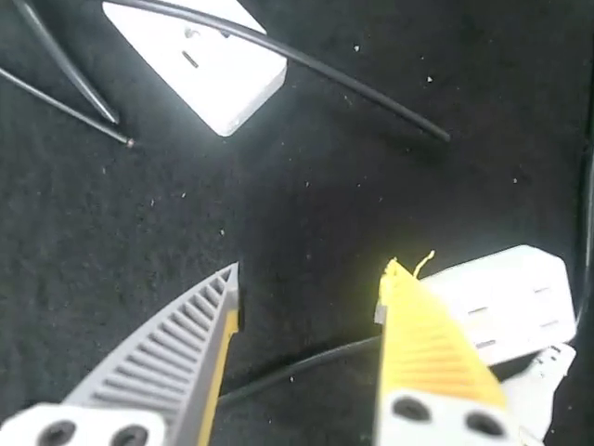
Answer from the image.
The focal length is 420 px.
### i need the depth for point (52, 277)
Estimated at 13.7 cm.

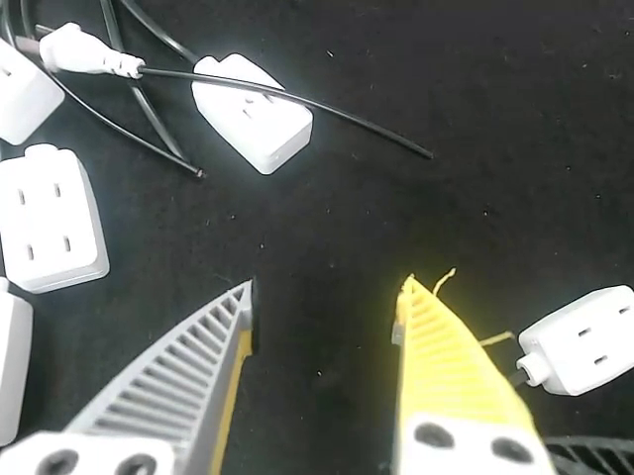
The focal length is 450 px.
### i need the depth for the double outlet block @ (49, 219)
Estimated at 15.9 cm.

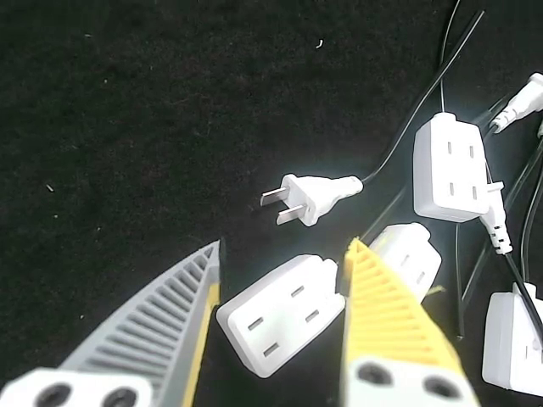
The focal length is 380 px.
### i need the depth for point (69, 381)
Estimated at 7.0 cm.

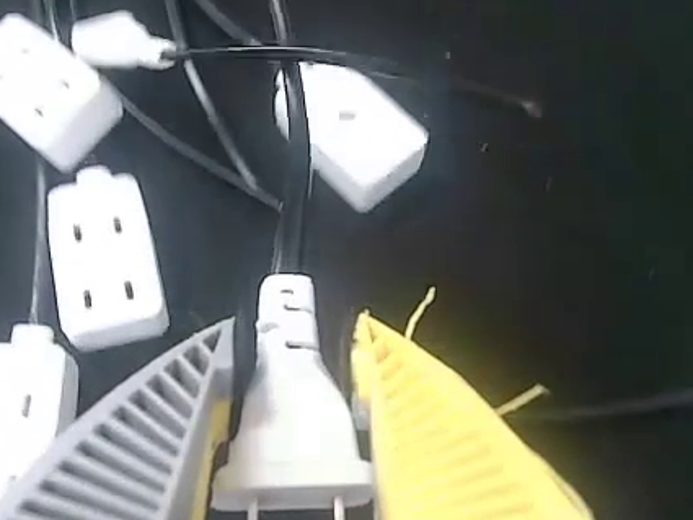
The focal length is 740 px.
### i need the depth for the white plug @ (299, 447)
Estimated at 12.3 cm.

